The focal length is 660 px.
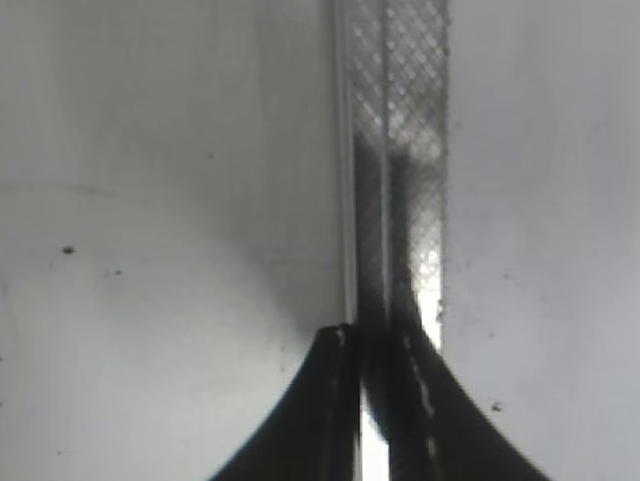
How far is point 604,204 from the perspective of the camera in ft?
0.397

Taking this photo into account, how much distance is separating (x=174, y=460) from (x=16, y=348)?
37 mm

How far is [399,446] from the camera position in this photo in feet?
0.321

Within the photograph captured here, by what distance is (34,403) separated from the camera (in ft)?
0.420

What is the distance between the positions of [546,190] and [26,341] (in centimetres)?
9.8

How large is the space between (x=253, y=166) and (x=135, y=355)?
0.042 meters

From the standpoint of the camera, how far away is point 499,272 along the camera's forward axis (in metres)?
0.124

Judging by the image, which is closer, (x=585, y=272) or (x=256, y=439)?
(x=256, y=439)

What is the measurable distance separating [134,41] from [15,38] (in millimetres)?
18

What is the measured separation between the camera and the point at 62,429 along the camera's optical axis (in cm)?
13.1

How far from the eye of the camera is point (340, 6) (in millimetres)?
105

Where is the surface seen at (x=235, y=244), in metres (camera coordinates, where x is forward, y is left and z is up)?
(0.120, 0.015, -0.001)

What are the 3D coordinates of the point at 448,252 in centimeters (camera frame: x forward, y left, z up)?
(12.2, -2.4, -0.2)

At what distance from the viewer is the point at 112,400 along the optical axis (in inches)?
5.08

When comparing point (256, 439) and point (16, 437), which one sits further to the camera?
point (16, 437)

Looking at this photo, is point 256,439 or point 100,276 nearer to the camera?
point 256,439

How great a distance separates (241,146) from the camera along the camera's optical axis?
0.371 ft

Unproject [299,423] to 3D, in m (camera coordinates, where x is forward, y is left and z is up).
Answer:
(0.087, 0.003, -0.023)

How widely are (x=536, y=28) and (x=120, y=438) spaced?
10.7 cm

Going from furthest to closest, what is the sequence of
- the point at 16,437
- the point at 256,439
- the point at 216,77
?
1. the point at 16,437
2. the point at 216,77
3. the point at 256,439

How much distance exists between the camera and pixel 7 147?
0.362 ft

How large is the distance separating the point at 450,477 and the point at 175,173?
6.7 cm

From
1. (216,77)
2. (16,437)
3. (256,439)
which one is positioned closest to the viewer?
(256,439)
